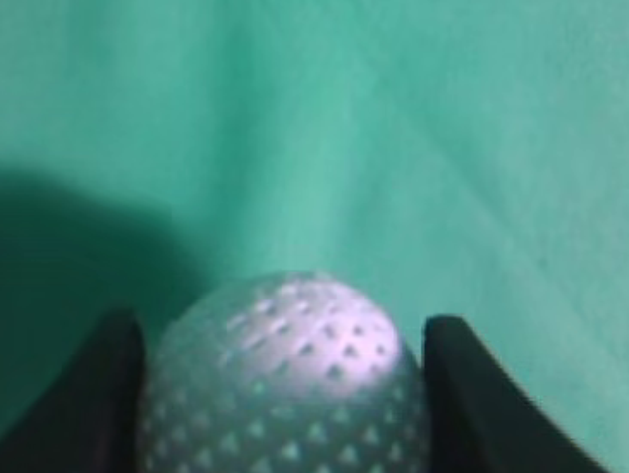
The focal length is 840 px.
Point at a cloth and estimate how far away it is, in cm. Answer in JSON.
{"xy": [456, 31], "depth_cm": 14.4}
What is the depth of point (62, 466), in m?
0.077
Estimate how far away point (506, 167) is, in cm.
14.6
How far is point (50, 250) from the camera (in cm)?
13.5
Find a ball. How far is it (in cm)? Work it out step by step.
Position in the image: (284, 423)
Opposite edges: (140, 423), (428, 423)
Span in pixels = 428 - 140 = 288 px
Physical span ~ 3.4 cm
Distance from the camera = focal length * physical span / span in pixels = 840 * 3.4 / 288 = 9.9 cm
